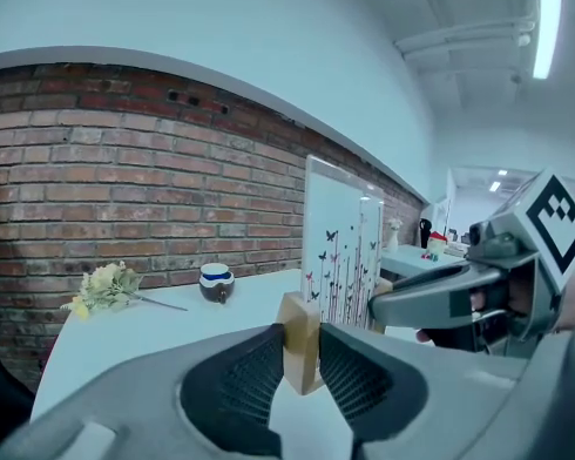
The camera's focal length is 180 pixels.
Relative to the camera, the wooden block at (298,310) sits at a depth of 0.10 m.
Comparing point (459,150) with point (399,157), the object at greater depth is point (459,150).
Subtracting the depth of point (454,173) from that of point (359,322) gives -2.15 m.
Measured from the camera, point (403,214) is 1.86 m away.
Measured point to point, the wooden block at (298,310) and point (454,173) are 3.78 m apart.
